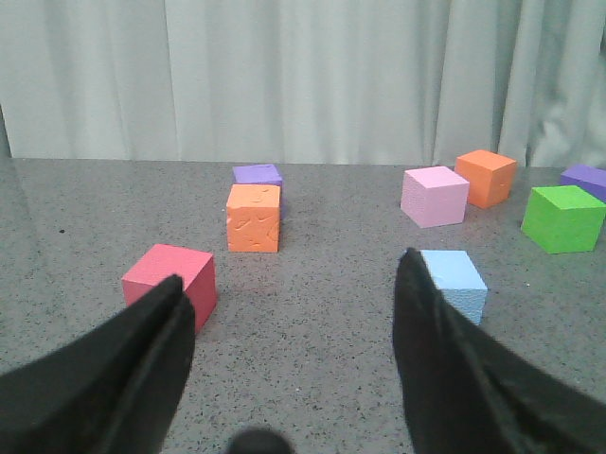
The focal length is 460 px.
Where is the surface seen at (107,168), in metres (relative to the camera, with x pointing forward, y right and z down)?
(0.782, -0.329, -0.062)

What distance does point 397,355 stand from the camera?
11.7 centimetres

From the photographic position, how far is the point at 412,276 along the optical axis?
0.356 feet

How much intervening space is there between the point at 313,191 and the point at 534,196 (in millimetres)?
302

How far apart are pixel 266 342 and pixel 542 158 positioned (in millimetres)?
634

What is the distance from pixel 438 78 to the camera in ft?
2.50

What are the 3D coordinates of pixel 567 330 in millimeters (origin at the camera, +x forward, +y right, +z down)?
(445, 251, 118)

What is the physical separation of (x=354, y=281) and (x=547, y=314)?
0.19 m

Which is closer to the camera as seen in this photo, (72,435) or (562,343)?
(72,435)

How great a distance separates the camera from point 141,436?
86 millimetres

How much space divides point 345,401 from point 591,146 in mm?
692

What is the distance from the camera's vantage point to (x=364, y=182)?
750 mm

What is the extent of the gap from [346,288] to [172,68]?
471mm

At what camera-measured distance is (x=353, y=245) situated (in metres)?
0.58

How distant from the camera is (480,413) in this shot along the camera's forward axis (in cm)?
7.4

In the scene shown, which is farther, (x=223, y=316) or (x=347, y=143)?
(x=347, y=143)

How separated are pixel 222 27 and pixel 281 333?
19.70 inches

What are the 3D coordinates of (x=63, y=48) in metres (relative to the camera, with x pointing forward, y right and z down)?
(0.745, -0.381, -0.250)

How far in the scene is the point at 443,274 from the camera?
42.1cm

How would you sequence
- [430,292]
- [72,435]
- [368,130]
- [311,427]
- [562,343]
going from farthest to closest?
[368,130] → [562,343] → [311,427] → [430,292] → [72,435]

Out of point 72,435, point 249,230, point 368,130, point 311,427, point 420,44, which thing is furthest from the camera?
point 368,130

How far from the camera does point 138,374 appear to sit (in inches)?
3.30

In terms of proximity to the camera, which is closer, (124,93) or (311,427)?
(311,427)
